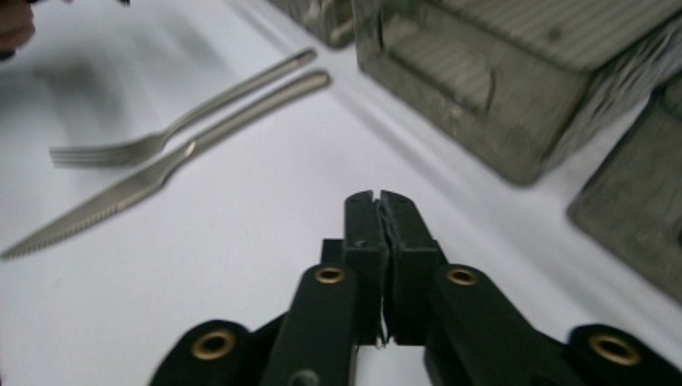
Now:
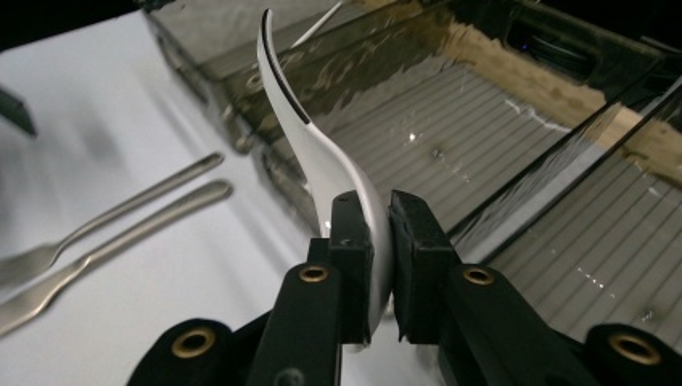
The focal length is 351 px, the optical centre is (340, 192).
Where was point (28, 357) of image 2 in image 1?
[153, 223]
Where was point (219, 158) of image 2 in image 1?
[313, 54]
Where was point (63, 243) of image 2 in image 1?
[170, 131]
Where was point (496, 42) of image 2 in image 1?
out of view
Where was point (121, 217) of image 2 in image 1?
[223, 108]
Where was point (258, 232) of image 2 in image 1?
[365, 115]
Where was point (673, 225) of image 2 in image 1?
out of view
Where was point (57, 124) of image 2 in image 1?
[152, 35]
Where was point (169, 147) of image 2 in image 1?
[262, 46]
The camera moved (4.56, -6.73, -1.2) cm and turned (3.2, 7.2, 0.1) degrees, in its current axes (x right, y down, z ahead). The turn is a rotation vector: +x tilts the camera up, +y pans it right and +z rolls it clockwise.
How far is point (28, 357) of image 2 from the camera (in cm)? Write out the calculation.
Match in image 1: (153, 223)
Lens distortion: small
Corrected for the turn = (153, 223) rotated by (-3.2, -7.2, -0.1) degrees = (90, 247)
Disparity in y = 247 - 357 = -110 px
Pixels from centre = 247 - 192 = 55 px
Depth = (focal length × move down - pixels from centre × move ahead) / disparity = (351 × (-6.73) - 55 × (-1.2)) / (-110) = (-2362.23 - (-66)) / (-110) = -2296.23 / (-110) = 20.9 cm
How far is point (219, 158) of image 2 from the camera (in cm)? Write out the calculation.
Match in image 1: (313, 54)
Lens distortion: small
Corrected for the turn = (313, 54) rotated by (-3.2, -7.2, -0.1) degrees = (269, 74)
Disparity in y = 74 - 158 = -84 px
Pixels from centre = 74 - 192 = -118 px
Depth = (focal length × move down - pixels from centre × move ahead) / disparity = (351 × (-6.73) - (-118) × (-1.2)) / (-84) = (-2362.23 - 141.6) / (-84) = -2503.83 / (-84) = 29.8 cm
